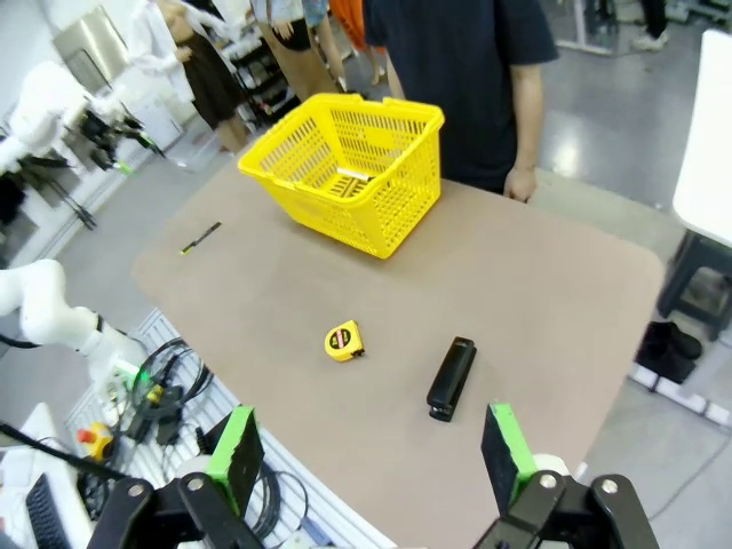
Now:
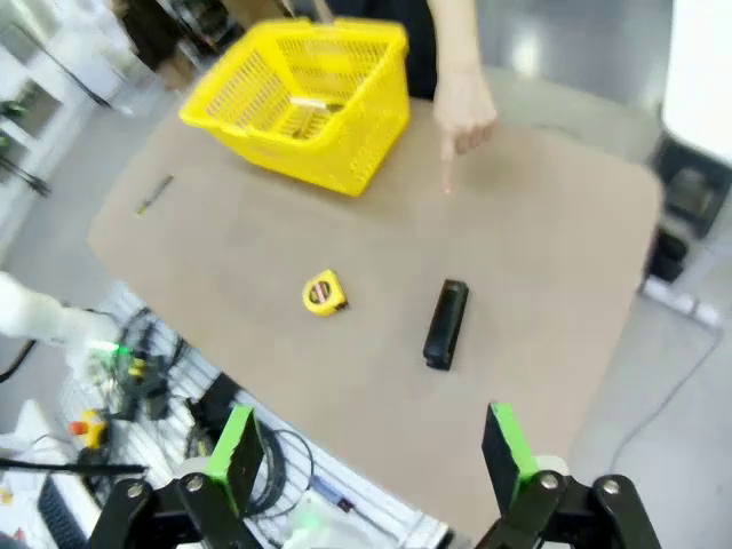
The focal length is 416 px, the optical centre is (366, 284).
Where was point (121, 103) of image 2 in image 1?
[176, 155]
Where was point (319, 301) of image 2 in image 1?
[338, 346]
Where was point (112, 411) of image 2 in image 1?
[122, 428]
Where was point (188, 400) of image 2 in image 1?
[198, 430]
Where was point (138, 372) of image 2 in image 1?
[155, 397]
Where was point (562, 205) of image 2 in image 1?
[570, 280]
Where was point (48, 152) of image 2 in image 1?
[98, 187]
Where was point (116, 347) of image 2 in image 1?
[138, 370]
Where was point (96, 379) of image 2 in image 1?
[114, 396]
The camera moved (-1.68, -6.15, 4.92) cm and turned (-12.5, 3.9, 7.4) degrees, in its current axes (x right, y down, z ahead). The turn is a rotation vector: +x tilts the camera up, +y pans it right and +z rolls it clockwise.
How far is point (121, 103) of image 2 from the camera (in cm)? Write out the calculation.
In image 1: (176, 155)
Lens distortion: too large to triangulate
Depth by eye ~ 284.3 cm
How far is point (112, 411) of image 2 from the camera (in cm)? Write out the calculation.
In image 1: (122, 428)
Lens distortion: too large to triangulate
Depth by eye ~ 85.4 cm
